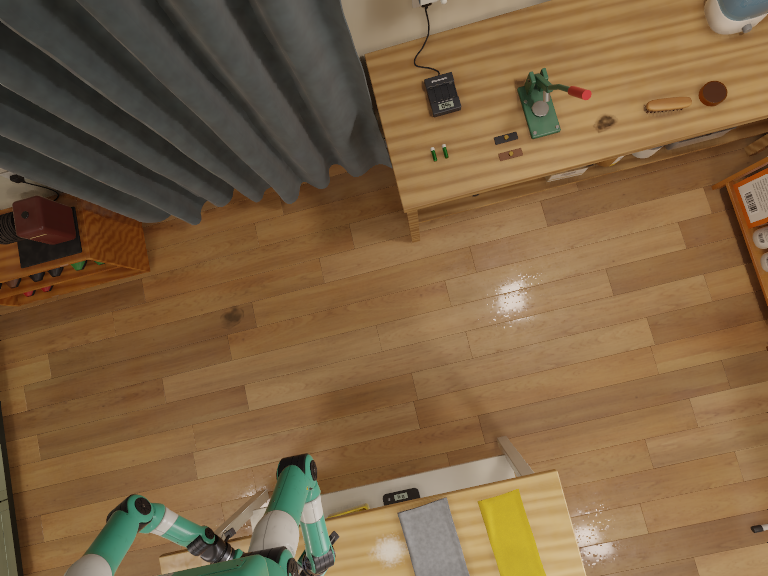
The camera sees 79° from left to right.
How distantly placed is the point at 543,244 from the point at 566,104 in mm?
916

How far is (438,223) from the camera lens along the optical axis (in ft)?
8.02

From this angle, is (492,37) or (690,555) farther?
(690,555)

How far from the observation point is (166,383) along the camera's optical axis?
250.0 centimetres

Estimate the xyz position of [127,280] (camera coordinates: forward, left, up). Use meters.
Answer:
(2.582, 1.431, 0.042)

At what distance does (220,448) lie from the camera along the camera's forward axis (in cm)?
243.5

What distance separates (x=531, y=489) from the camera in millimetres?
1514

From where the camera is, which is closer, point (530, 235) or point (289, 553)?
point (289, 553)

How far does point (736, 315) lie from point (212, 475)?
108.48 inches

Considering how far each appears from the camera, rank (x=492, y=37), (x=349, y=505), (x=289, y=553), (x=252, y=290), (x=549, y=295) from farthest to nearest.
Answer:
1. (x=252, y=290)
2. (x=549, y=295)
3. (x=349, y=505)
4. (x=492, y=37)
5. (x=289, y=553)

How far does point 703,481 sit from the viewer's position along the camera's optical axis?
219.4cm

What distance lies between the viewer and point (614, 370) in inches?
89.90

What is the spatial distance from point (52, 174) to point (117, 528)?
1294 mm

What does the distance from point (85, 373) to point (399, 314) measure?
1.76 metres

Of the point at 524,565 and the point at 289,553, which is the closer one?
the point at 289,553

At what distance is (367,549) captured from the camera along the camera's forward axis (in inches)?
60.82

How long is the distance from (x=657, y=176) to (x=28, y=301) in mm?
3447

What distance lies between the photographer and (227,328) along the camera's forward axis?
2498mm

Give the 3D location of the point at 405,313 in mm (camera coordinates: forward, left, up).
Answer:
(2412, -112, -133)

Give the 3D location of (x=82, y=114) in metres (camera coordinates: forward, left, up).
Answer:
(1.372, 0.894, 0.514)

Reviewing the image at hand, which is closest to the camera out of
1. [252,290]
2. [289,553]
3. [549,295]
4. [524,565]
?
[289,553]

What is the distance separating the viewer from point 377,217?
2.48 m

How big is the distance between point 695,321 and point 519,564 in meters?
1.52
